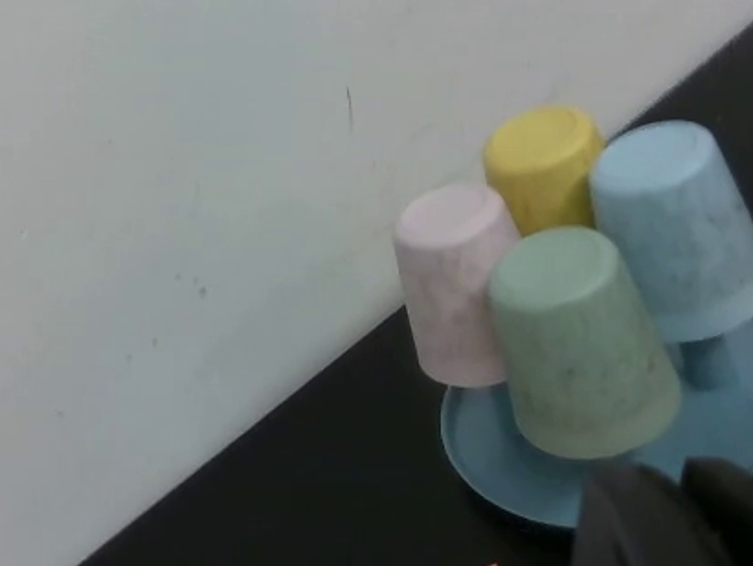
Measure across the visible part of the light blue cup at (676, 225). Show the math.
Actual size ≈ 10.2 cm
Edges: (631, 131), (727, 331)
Apparent size = √((727 - 631)² + (331 - 131)²) = 222 px
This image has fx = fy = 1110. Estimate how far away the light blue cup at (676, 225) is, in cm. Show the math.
Distance = focal length × actual size / apparent size = 1110 × 10.2 / 222 = 51.0 cm
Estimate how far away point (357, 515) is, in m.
0.607
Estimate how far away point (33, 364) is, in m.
0.629
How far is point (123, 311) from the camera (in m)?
0.648
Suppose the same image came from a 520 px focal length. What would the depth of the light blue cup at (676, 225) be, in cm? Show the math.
Distance = focal length × actual size / apparent size = 520 × 10.2 / 222 = 23.9 cm
